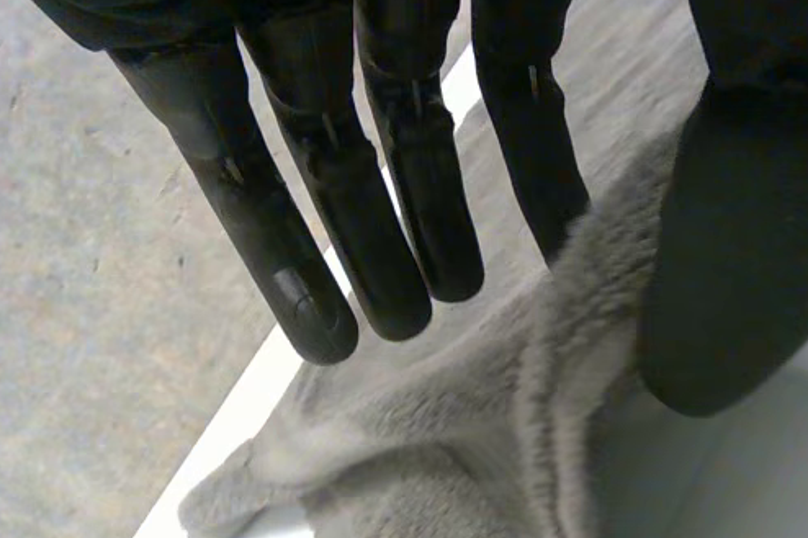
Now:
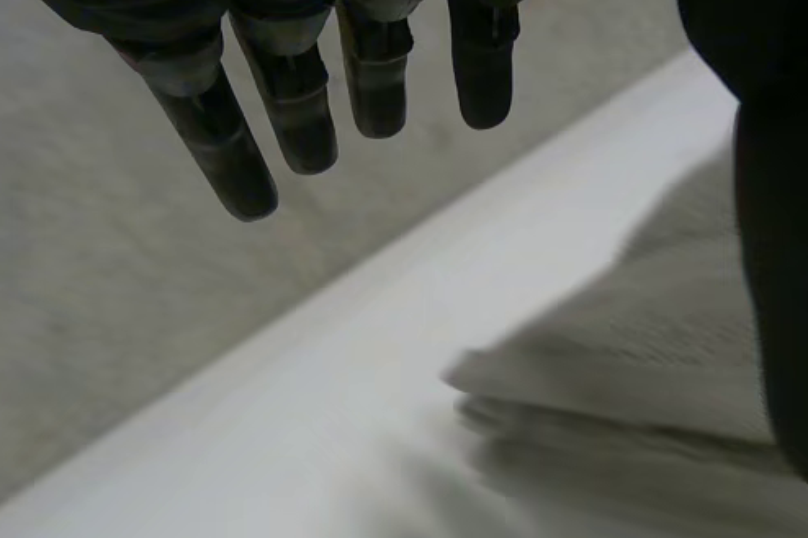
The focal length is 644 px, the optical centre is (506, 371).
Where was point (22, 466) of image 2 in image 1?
[203, 396]
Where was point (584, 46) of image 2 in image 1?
out of view
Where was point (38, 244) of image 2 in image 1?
[131, 182]
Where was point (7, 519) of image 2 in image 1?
[216, 438]
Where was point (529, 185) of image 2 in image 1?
out of view
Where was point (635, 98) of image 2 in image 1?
out of view
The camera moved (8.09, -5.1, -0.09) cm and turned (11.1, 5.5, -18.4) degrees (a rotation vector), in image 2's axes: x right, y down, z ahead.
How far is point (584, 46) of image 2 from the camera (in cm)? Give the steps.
Match in image 1: out of view, so can't triangulate
Depth by eye ≈ 78.9 cm
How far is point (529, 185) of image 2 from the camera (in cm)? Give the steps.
Match in image 1: out of view, so can't triangulate
Depth by eye ≈ 65.8 cm
